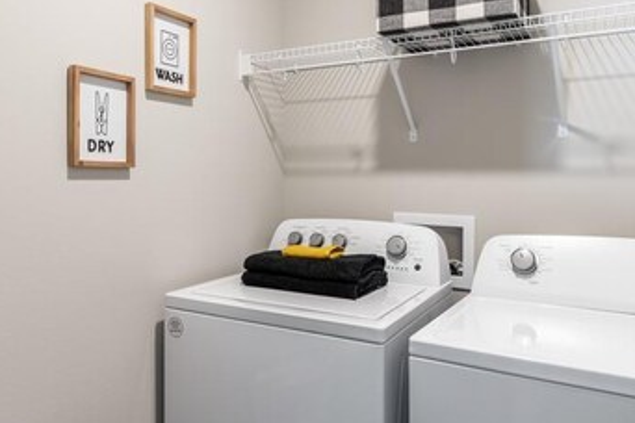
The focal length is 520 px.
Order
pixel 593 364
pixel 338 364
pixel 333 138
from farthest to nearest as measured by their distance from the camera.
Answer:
1. pixel 333 138
2. pixel 338 364
3. pixel 593 364

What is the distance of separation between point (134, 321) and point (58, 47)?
77 centimetres

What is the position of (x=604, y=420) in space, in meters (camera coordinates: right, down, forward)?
(0.52, 0.38, 1.00)

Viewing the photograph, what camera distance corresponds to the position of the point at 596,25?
1.65 meters

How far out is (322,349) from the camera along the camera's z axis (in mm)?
1263

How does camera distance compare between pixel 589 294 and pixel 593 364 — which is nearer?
pixel 593 364

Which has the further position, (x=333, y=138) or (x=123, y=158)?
(x=333, y=138)

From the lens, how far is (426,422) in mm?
1165

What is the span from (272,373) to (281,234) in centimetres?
69

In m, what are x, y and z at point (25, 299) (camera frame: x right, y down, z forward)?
(-0.69, 0.21, 1.21)

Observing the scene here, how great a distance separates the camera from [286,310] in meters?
1.34

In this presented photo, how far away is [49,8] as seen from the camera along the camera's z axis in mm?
1220

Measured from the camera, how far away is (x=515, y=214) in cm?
177

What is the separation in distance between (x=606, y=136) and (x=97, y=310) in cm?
157

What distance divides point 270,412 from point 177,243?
1.96 feet

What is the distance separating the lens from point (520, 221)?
176 cm

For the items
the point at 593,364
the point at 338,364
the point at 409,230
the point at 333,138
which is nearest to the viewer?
the point at 593,364

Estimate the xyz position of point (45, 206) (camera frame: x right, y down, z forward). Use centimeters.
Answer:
(-66, -1, 124)

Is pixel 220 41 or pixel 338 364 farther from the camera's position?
pixel 220 41

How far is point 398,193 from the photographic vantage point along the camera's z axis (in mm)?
1975

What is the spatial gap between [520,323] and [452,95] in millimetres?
877

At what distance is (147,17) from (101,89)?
28cm

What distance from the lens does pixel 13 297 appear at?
1.19 metres
